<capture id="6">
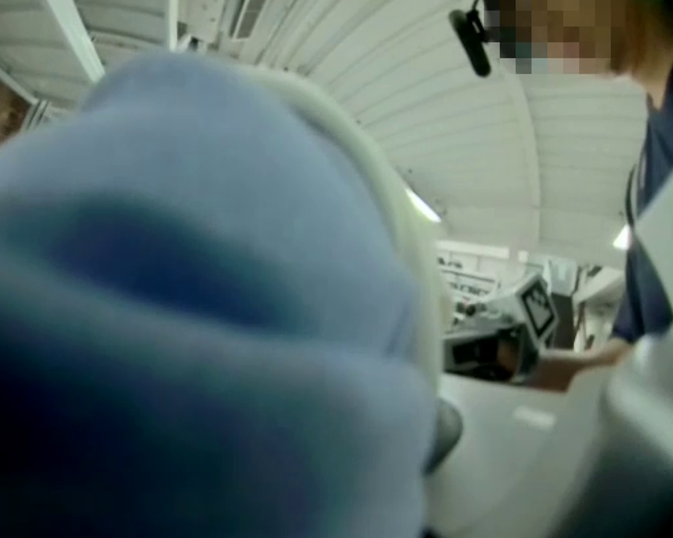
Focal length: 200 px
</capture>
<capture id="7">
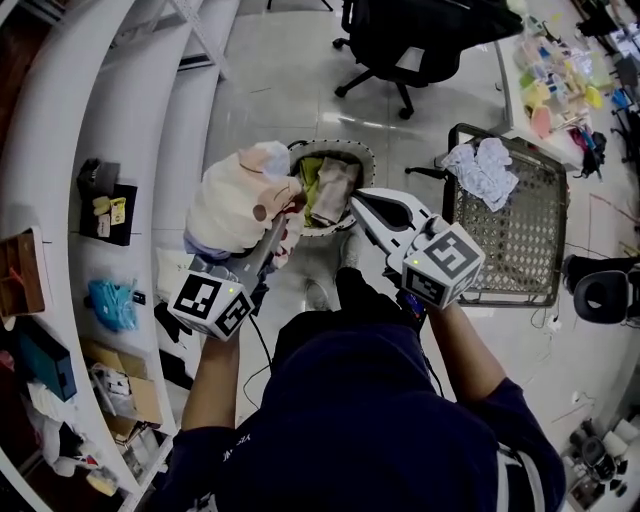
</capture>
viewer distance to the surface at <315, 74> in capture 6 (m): 1.5
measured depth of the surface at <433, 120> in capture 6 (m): 1.7
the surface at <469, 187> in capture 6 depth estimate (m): 2.6
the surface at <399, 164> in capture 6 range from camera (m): 2.7
